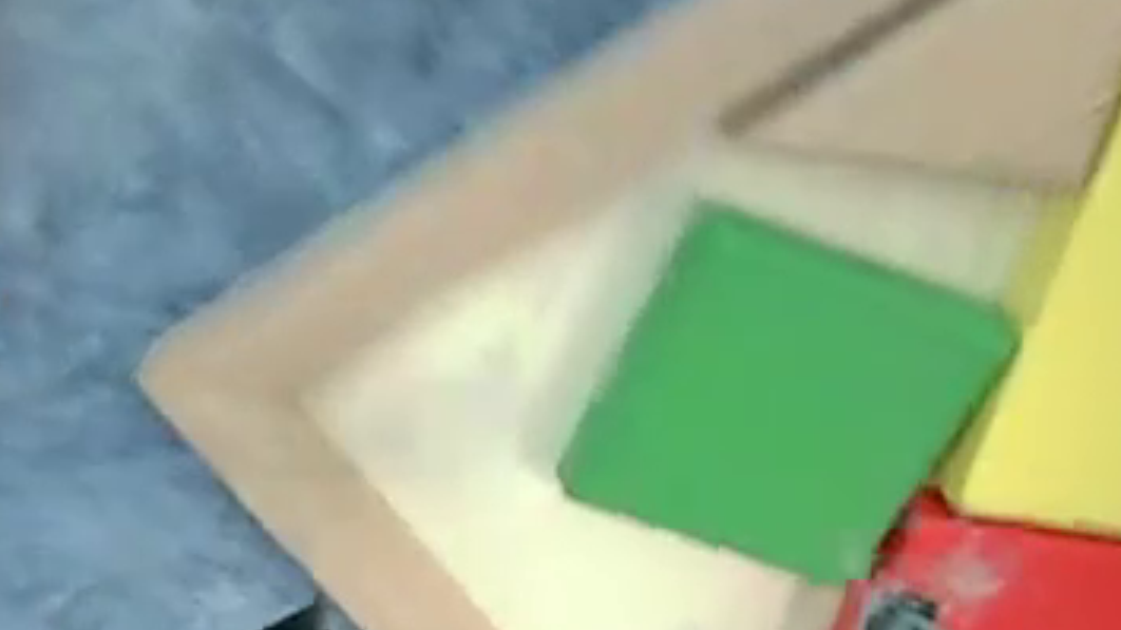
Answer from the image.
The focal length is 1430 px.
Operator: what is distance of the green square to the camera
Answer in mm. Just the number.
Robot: 145
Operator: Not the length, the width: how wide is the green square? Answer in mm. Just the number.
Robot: 36
